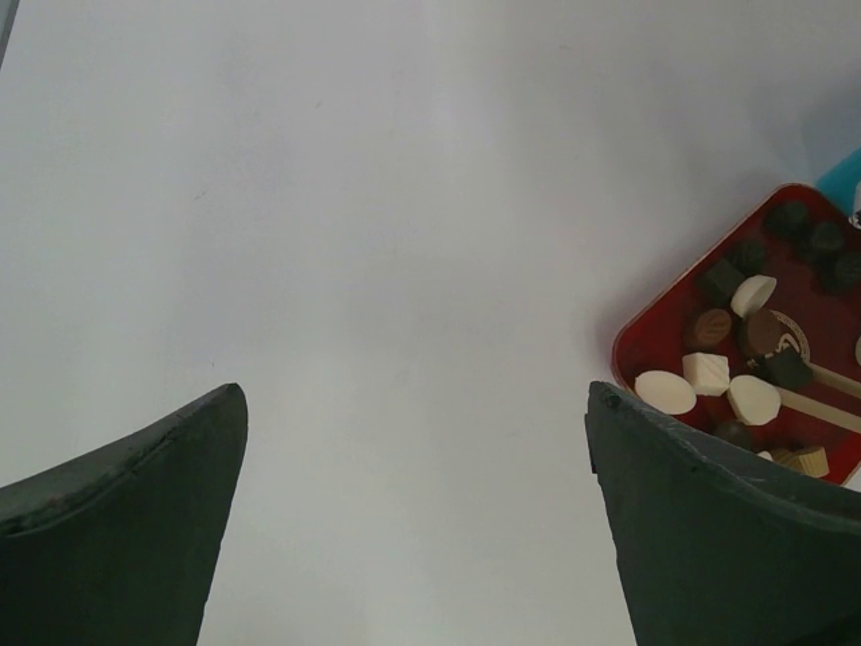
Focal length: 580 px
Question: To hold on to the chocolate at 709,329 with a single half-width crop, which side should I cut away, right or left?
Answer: Left.

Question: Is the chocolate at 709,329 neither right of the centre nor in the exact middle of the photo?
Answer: No.

